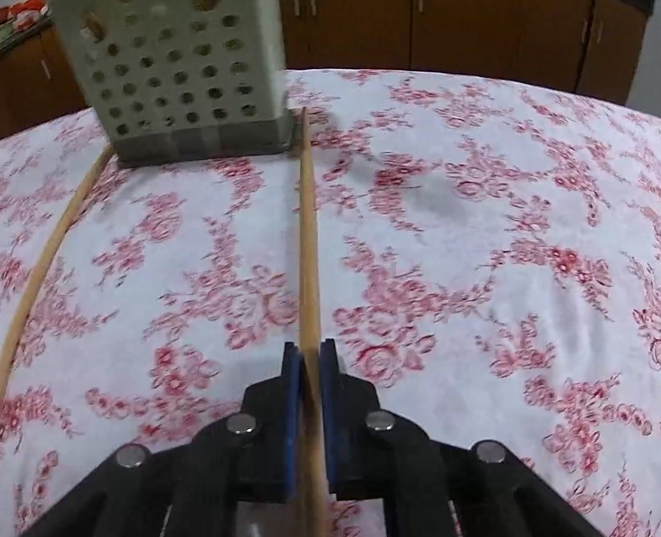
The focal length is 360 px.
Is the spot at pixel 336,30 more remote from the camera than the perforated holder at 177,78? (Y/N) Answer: Y
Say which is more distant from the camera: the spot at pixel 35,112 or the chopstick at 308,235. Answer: the spot at pixel 35,112
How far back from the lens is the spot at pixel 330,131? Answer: 23.2 centimetres
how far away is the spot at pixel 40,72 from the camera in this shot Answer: 102.9 centimetres
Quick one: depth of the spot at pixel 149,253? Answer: 16.8 centimetres
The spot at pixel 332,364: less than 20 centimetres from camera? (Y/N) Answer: Y
